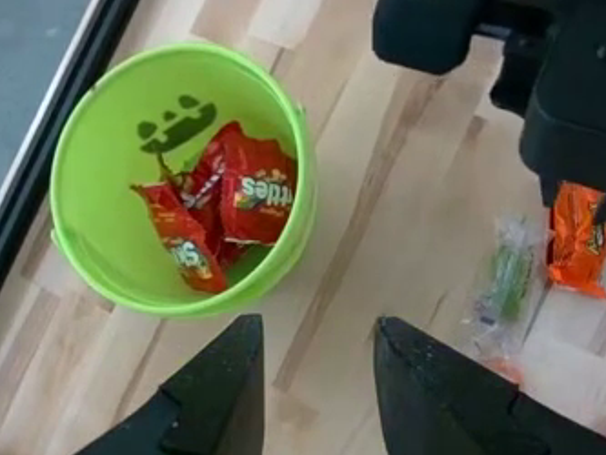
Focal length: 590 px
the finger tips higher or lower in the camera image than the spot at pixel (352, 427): Higher.
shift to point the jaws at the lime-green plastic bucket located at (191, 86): 6 centimetres left and 2 centimetres up.
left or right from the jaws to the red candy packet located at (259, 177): Left.
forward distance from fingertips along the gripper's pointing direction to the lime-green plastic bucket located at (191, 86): 27 centimetres.
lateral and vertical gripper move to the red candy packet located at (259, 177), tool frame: 2 centimetres left and 3 centimetres down.
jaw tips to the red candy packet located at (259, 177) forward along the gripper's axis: 25 centimetres.
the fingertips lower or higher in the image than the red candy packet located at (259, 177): Lower.
